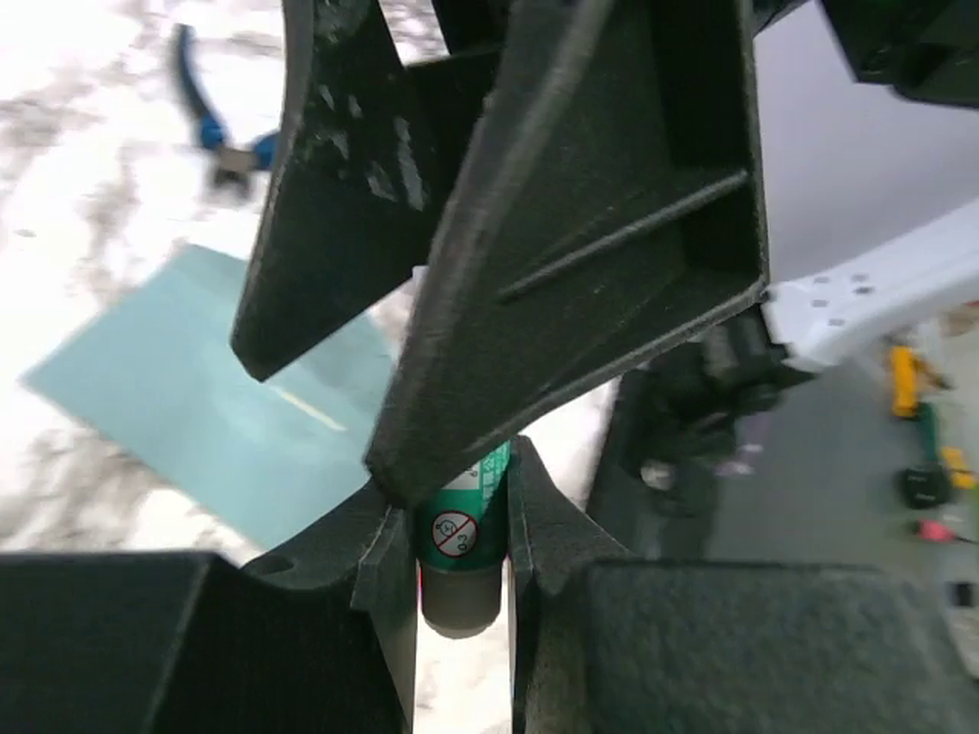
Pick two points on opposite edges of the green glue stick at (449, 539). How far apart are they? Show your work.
Actual size: about 1.3 cm
Opposite edges: (416, 539), (506, 541)
Size in the image = sqrt((506 - 416)^2 + (541 - 539)^2) = 90 px
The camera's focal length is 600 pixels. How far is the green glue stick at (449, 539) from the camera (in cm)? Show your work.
Distance = focal length * actual size / size in the image = 600 * 1.3 / 90 = 8.7 cm
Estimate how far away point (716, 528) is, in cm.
55.4
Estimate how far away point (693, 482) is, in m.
0.553
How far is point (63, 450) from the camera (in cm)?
32.4
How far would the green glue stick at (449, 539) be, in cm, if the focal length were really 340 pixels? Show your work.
Distance = focal length * actual size / size in the image = 340 * 1.3 / 90 = 4.9 cm
